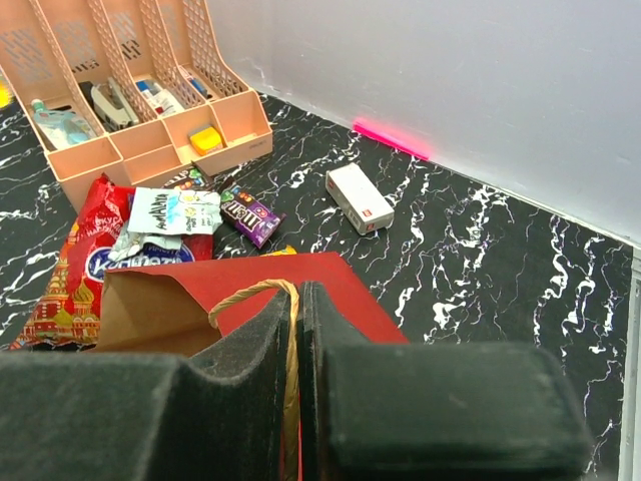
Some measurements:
> Point (67,260) to point (283,321), how far in millimetres? Answer in JSON.
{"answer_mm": 444}
> what's the real distance point (585,151) to point (258,55)
Answer in millimetres. Answer in JSON.
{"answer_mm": 613}
> Is point (147,183) more remote from the camera than point (101,234)? Answer in JSON.
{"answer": true}
